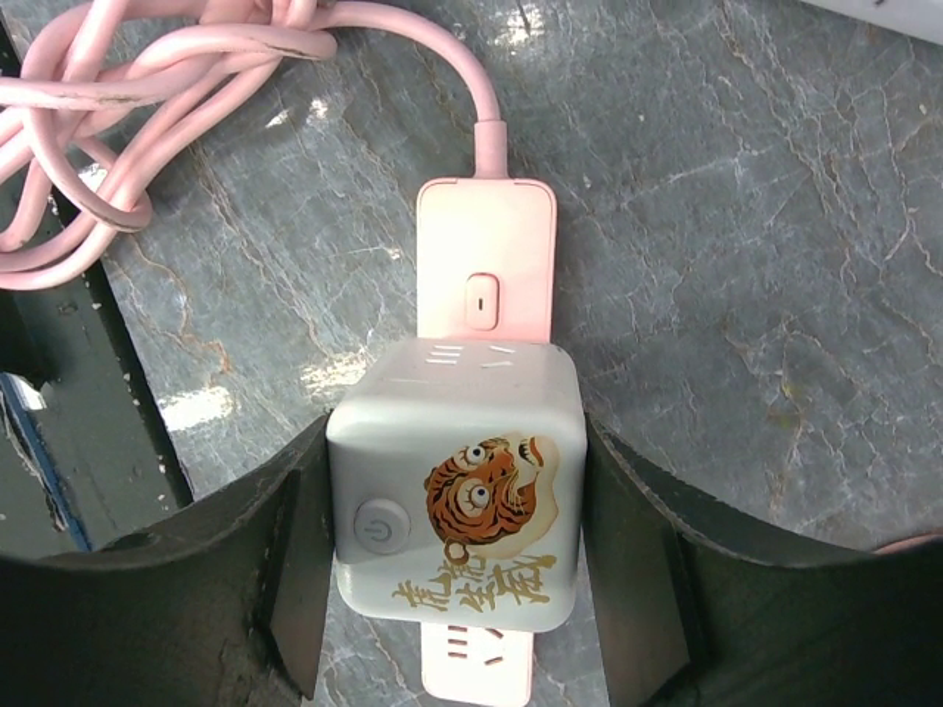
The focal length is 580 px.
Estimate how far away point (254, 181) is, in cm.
21.6
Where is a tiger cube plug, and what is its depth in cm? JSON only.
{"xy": [457, 442], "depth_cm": 12.0}
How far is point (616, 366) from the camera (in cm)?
21.0
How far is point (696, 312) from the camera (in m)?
0.200
